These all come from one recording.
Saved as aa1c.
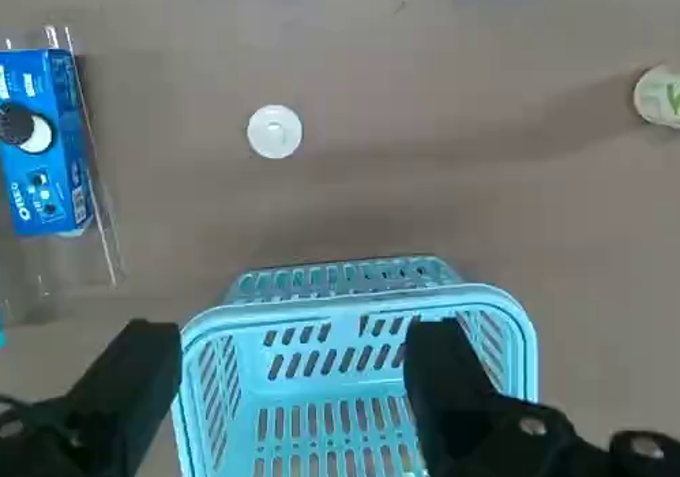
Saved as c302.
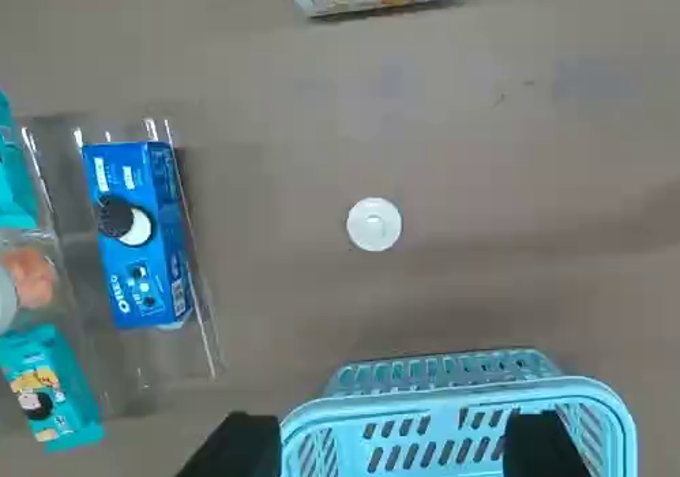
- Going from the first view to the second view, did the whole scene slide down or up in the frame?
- Down.
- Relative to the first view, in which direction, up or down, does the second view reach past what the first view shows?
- Up.
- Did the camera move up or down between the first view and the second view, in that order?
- Up.
